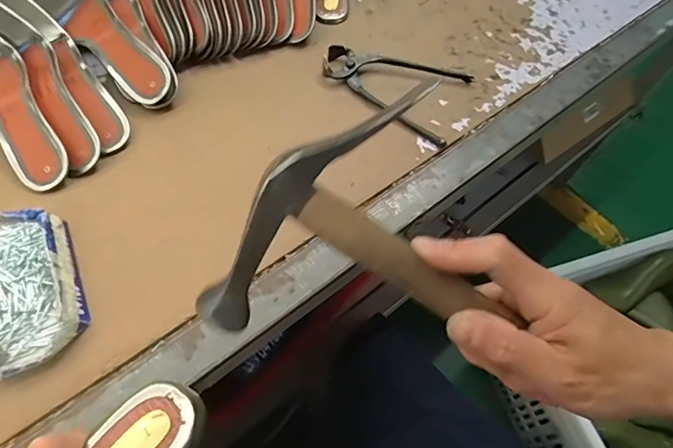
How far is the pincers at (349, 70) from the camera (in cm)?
53.9
